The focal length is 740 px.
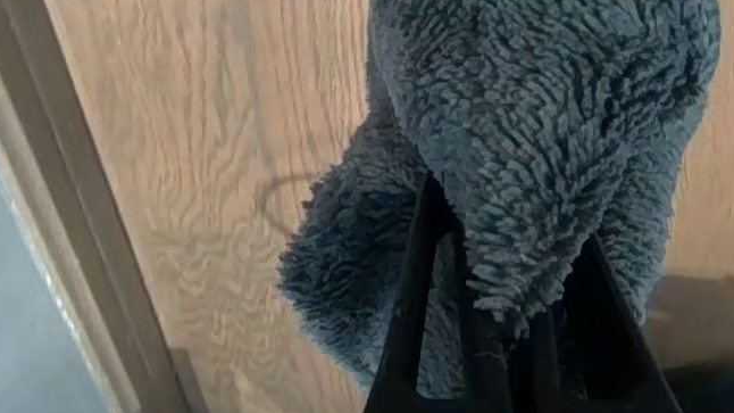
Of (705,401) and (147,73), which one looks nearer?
(147,73)

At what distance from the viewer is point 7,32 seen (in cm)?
42.9

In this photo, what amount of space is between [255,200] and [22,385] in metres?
0.19

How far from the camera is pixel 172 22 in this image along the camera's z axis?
0.46 meters

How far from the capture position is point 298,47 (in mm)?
454

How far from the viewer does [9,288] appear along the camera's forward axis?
0.48 meters

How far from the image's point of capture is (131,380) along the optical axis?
62.1 cm

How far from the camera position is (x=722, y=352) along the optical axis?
574mm

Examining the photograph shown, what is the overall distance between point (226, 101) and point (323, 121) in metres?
0.06

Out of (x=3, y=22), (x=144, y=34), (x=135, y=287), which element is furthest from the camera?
(x=135, y=287)

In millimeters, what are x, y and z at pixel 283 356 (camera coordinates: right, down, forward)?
(-72, 133, 665)

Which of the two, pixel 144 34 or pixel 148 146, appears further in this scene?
pixel 148 146

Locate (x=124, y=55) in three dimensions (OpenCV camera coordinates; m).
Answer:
(-0.150, -0.094, 0.476)

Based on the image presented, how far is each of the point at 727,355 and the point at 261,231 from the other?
0.38m

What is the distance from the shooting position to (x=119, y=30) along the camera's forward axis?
1.521ft

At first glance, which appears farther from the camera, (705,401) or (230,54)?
(705,401)

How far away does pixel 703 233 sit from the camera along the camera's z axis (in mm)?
499

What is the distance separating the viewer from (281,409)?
717mm

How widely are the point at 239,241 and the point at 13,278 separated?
155mm

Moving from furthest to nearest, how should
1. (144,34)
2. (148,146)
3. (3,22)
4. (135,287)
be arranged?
(135,287)
(148,146)
(144,34)
(3,22)

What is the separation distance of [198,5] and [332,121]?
0.351 ft

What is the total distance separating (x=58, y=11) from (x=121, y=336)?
0.26 metres

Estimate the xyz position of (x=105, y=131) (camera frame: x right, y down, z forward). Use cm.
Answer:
(-17.6, -5.1, 52.0)
